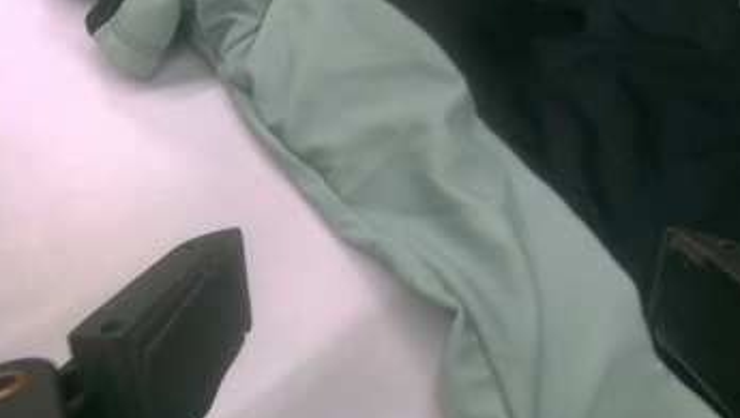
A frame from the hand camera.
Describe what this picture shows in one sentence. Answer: A pale green piece of fabric lies crumpled between two dark gripper fingers, with a whitish-pink surface on the left and black fabric on the right.
So how far away from us is pixel x=603, y=20 in this picture? No need to be exact. Answer: 0.23 m, roughly.
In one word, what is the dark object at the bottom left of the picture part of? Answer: Gripper
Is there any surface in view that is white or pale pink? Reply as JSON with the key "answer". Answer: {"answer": "yes"}
Quick one: pixel x=35, y=166 nearer the lens than the point at x=505, y=286? Answer: No.
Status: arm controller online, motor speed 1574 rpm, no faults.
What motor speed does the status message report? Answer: The reported motor speed is 1574 rpm.
